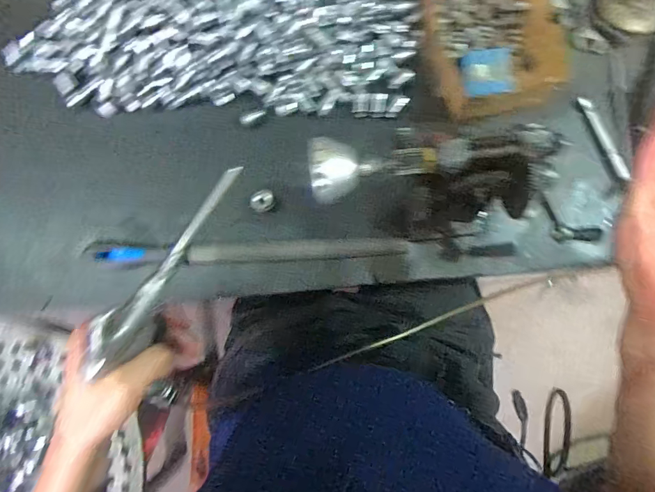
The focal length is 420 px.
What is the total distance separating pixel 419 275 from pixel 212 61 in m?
0.353

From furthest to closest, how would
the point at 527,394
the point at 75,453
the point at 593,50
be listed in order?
1. the point at 527,394
2. the point at 593,50
3. the point at 75,453

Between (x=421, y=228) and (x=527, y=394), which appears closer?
(x=421, y=228)

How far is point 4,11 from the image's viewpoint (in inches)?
28.30

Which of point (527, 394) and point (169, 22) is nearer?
point (169, 22)

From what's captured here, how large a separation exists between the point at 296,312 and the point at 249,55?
34.2 cm

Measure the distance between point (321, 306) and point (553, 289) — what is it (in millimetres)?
710

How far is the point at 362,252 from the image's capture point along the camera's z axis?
481 millimetres

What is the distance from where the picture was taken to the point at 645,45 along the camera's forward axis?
0.516 meters

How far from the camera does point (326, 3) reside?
480mm

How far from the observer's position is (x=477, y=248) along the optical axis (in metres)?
0.487

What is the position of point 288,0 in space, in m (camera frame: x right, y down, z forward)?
(-0.045, -0.284, 0.475)

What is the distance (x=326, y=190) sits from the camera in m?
0.311

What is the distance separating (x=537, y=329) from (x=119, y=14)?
108.0 centimetres

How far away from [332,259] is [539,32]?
37.2 centimetres

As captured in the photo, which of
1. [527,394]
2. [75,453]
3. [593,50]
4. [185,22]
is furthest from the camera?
[527,394]

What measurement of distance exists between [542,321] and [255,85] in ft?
3.032

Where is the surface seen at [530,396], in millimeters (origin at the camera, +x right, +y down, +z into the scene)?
(520, 384, 1074)

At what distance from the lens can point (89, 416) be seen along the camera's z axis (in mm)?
283

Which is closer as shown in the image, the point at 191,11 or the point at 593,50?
the point at 191,11

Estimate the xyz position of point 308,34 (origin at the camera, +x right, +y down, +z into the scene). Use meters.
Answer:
(-0.022, -0.249, 0.484)

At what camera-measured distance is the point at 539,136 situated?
0.321m

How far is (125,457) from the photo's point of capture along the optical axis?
1.634ft
